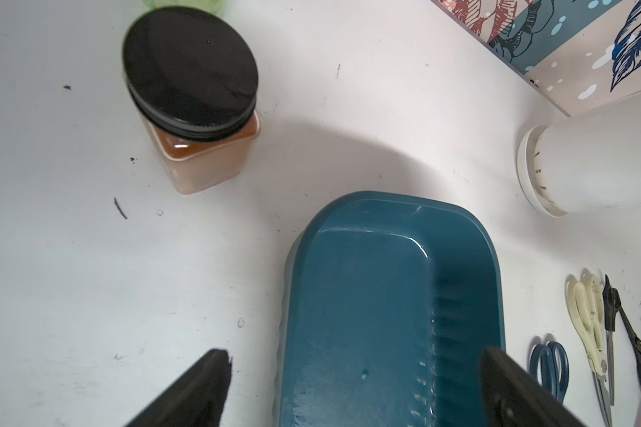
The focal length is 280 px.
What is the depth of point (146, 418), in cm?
6.5
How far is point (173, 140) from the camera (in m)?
0.108
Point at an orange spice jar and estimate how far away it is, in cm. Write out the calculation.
Pixel: (190, 69)
Endpoints: (141, 117), (255, 64)
Span in the image = sqrt((255 - 141)^2 + (117 - 64)^2) = 126 px
Actual span: about 4.4 cm
Depth = focal length * actual span / span in the image = 280 * 4.4 / 126 = 9.8 cm
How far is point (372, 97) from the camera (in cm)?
26.8
